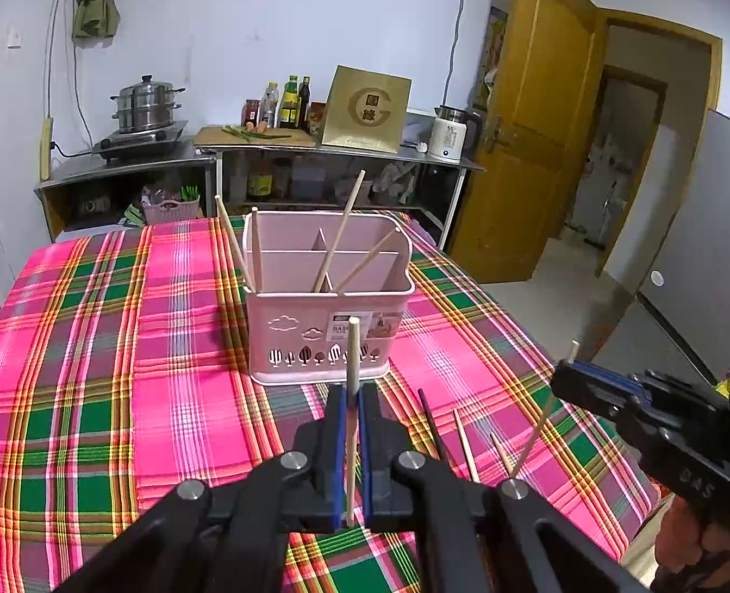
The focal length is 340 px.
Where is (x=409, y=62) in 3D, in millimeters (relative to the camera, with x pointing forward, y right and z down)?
(1363, 235, -1170)

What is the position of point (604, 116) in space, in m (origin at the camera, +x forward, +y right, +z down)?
(2.468, 2.545, -1.919)

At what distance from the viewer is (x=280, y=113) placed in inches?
52.27

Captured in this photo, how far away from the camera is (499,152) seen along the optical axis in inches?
55.59

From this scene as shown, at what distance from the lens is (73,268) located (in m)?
0.380

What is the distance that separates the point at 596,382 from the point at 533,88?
5.548 feet

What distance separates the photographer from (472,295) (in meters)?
0.498

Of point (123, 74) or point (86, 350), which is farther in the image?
point (123, 74)

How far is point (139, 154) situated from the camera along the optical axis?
0.890m

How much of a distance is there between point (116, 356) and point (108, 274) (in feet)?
0.597

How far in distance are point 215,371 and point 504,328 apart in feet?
1.242

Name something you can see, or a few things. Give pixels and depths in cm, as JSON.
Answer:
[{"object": "table", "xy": [83, 369], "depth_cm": 25.8}, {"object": "pink utensil holder", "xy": [328, 336], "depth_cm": 29.4}, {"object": "pale wooden chopstick", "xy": [353, 369], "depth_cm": 11.7}, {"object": "dark chopstick", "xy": [430, 423], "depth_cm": 30.3}]

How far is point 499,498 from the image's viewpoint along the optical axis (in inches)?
2.38

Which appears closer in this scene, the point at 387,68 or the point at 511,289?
the point at 387,68

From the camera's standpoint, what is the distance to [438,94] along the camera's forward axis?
151.5 centimetres

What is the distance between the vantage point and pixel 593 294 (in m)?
2.231

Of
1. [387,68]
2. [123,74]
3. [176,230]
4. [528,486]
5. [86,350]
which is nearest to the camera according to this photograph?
[528,486]

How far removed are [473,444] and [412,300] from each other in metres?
0.228
